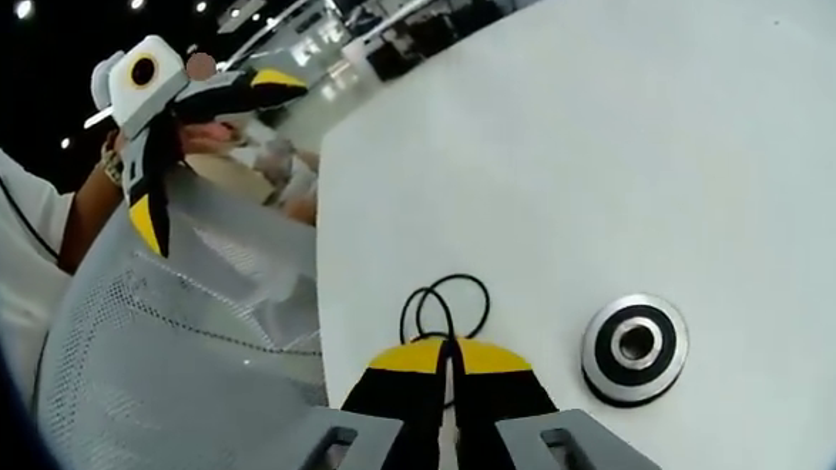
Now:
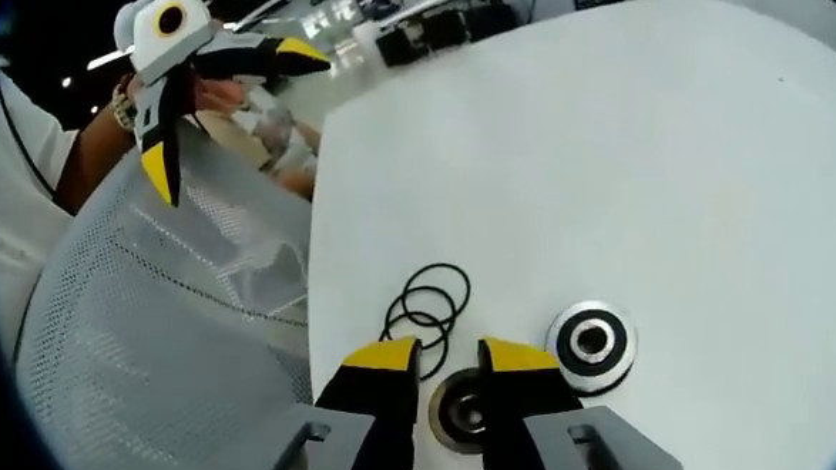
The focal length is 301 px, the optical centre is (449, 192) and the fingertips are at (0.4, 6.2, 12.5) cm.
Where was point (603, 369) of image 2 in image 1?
[652, 375]
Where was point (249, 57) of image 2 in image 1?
[227, 96]
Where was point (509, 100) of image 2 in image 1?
[504, 89]
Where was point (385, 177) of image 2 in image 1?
[386, 189]
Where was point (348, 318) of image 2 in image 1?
[361, 338]
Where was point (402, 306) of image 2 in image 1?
[416, 324]
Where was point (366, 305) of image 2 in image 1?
[379, 324]
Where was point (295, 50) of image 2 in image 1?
[269, 80]
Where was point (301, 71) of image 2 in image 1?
[280, 100]
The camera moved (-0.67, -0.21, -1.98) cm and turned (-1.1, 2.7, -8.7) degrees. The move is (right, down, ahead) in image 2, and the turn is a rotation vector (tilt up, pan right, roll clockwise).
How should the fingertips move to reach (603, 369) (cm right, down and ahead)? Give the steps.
Same point in image 1: (652, 375)
Lens distortion: too large to triangulate
Depth by eye ~ 9.5 cm
Right of the camera ~ 6.3 cm
Down from the camera ~ 7.2 cm
From the fingertips = (right, down, depth) - fingertips = (6.3, 7.2, 9.5) - (0.4, 6.2, 12.5) = (5.9, 1.0, -3.0) cm
Between the fingers? no
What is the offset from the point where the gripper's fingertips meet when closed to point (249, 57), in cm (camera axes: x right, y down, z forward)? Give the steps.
Same point in image 1: (227, 96)
Lens distortion: too large to triangulate
Depth by eye ~ 18.3 cm
Right of the camera ~ -15.8 cm
Down from the camera ~ -10.7 cm
From the fingertips = (right, down, depth) - fingertips = (-15.8, -10.7, 18.3) - (0.4, 6.2, 12.5) = (-16.2, -16.9, 5.8) cm
Between the fingers? no
